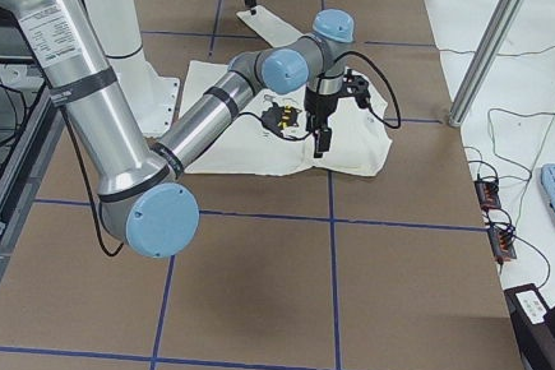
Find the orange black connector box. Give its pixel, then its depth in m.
(489, 195), 1.377 m
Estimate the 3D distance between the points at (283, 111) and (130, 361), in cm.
87.6
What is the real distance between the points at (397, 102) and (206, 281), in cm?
86.6
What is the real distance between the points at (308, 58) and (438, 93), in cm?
86.0
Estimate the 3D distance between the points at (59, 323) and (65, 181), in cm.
43.2
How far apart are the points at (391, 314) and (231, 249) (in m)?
0.409
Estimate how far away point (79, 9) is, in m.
0.607
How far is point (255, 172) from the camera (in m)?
1.327
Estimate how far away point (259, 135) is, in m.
1.406
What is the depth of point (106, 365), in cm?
101.2
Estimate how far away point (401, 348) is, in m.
1.037
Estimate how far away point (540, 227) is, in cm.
135.1
